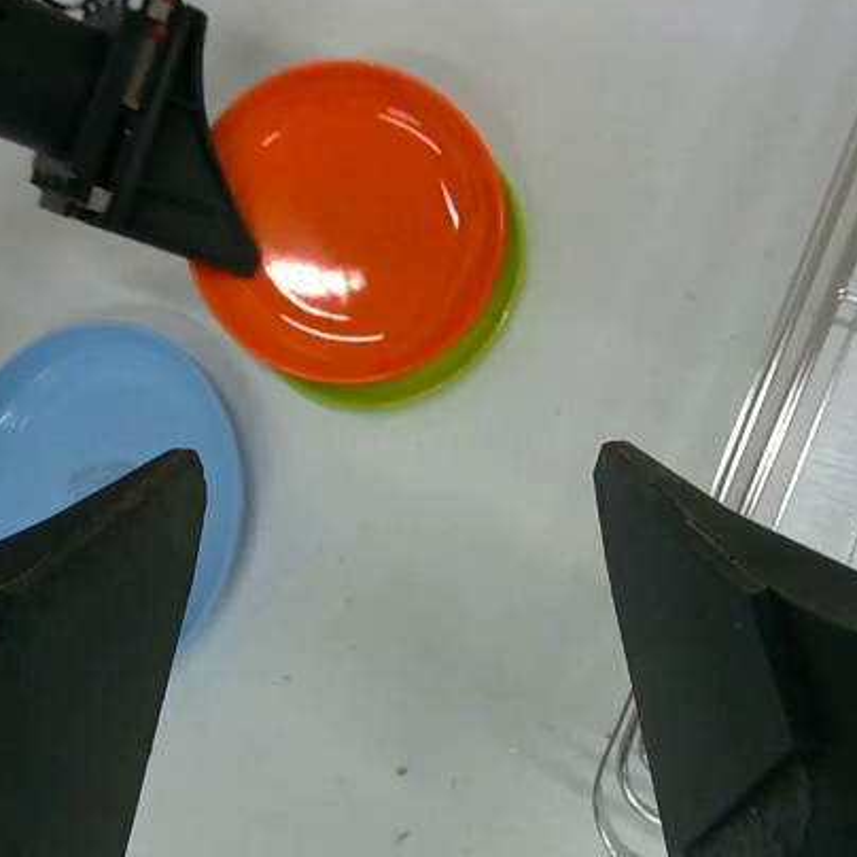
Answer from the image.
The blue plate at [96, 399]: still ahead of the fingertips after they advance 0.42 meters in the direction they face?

No

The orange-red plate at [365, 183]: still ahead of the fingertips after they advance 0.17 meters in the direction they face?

Yes

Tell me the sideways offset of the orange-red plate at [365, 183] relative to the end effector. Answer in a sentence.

The lateral offset of the orange-red plate at [365, 183] from the gripper fingertips is 0.024 meters to the left.

